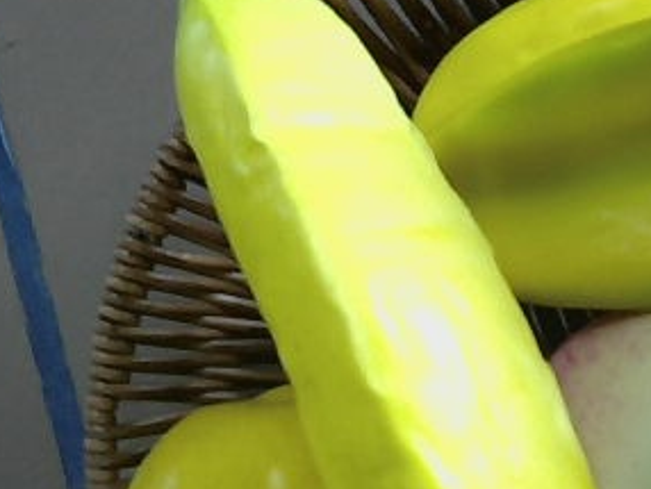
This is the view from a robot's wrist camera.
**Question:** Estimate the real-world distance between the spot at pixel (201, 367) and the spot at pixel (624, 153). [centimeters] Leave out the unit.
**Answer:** 11.3

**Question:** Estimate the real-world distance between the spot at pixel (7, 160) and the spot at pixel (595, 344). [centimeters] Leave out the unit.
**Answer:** 18.4

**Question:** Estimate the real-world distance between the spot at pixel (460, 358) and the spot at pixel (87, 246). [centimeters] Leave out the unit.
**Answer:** 16.7

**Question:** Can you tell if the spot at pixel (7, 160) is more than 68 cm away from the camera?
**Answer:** no

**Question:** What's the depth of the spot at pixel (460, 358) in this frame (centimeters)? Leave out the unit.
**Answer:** 14.5

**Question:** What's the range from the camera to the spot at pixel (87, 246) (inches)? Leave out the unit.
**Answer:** 11.4

